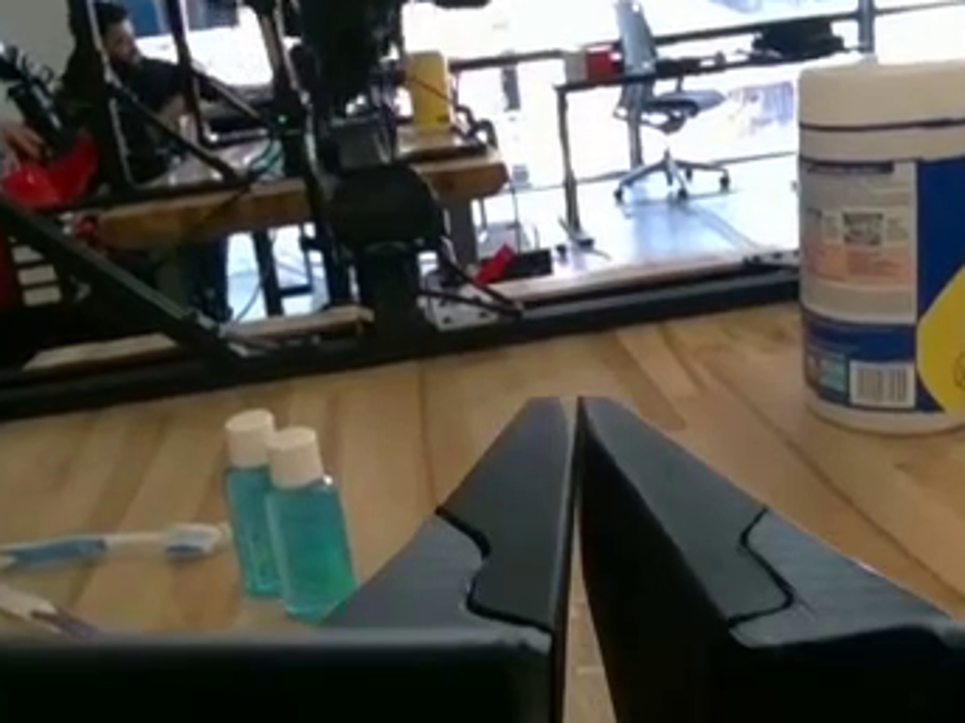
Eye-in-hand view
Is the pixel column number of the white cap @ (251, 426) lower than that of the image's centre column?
yes
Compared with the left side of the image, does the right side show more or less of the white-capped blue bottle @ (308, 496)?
less
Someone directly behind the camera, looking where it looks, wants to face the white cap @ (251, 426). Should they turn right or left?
left
